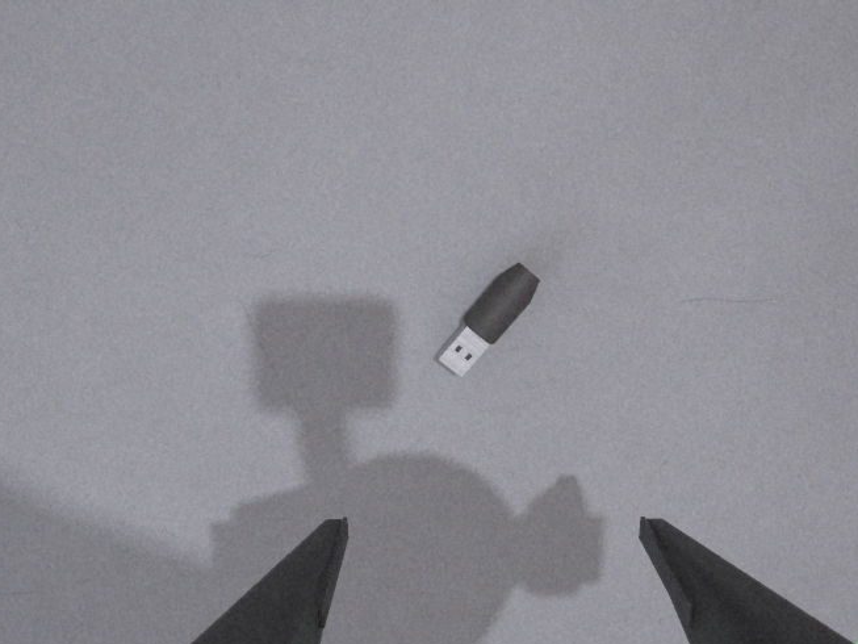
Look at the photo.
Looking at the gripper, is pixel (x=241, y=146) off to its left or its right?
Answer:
left
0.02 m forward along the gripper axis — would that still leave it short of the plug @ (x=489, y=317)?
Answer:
yep
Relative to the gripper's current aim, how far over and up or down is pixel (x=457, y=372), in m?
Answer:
left 0.007 m / up 0.023 m
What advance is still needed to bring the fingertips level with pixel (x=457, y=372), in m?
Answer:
0.039 m
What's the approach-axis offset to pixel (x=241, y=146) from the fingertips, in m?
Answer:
0.044 m
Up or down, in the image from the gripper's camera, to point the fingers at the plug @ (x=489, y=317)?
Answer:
up
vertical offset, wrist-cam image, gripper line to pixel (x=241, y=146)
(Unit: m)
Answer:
up 0.081 m
